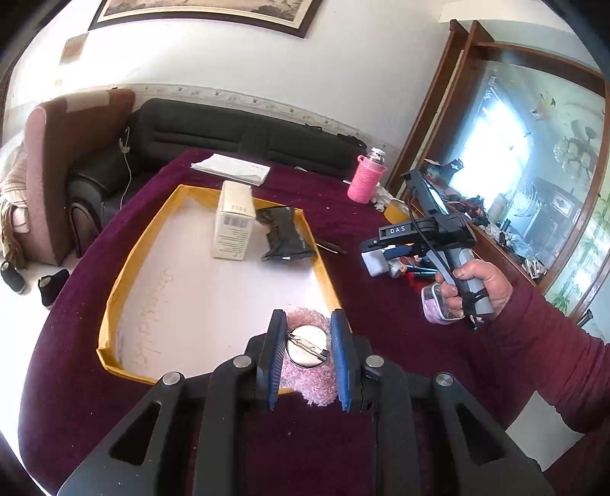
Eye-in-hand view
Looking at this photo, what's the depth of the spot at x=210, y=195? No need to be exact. ~35 centimeters
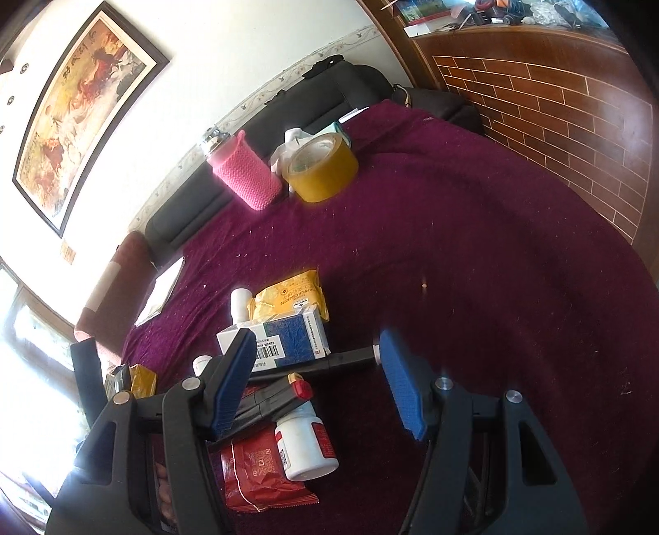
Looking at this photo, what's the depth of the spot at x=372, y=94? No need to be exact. ~104 centimeters
